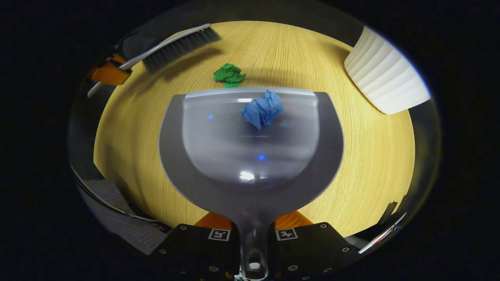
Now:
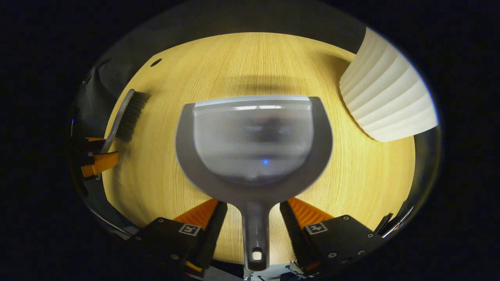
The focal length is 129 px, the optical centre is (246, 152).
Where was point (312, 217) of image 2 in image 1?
on the gripper
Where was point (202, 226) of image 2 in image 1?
on the gripper
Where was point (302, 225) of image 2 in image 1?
on the gripper
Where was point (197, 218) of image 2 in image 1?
on the gripper
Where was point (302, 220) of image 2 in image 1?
on the gripper
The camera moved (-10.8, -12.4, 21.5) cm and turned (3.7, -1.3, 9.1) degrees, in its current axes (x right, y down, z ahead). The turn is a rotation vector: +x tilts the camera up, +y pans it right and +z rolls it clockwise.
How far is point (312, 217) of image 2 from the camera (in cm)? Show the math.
Match in image 1: it moves with the camera, so can't triangulate
Estimated depth ≈ 8.6 cm
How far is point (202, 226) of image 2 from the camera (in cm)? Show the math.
Match in image 1: it moves with the camera, so can't triangulate
Estimated depth ≈ 8.1 cm
